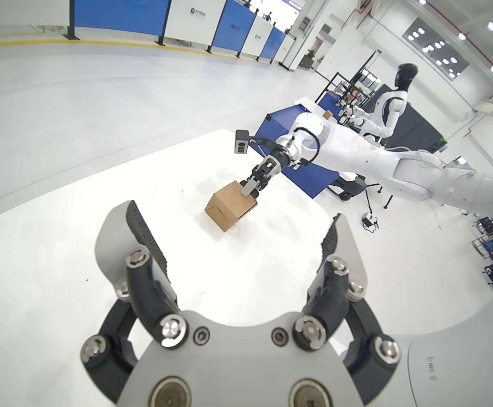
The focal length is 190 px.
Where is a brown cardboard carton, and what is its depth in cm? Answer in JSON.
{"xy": [226, 207], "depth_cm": 43.2}
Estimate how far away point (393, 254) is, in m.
2.442
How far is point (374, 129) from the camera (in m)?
1.914
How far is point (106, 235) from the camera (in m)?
0.077
